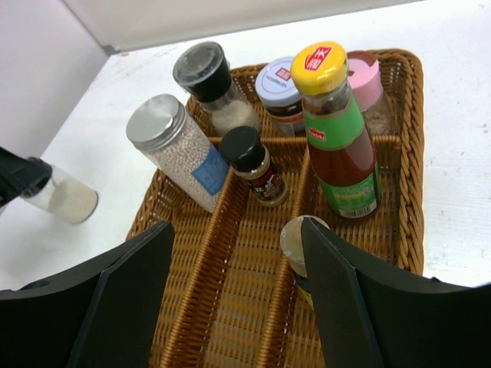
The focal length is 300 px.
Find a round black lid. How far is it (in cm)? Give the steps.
Pixel: (242, 149)
Edges: (232, 129), (252, 169)
Size in pixels = √((252 - 232)² + (169 - 129)²) = 45 px
Actual size ≈ 4.3 cm
Distance = focal length · actual size / size in pixels = 300 · 4.3 / 45 = 28.7 cm
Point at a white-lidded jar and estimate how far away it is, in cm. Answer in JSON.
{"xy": [166, 134], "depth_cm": 26.4}
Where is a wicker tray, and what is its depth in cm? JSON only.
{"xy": [232, 310], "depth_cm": 31.2}
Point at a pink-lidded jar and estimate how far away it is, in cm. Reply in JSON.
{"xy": [364, 74], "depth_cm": 26.1}
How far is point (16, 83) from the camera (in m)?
0.644
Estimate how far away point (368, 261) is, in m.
0.090
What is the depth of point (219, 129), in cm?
39.7
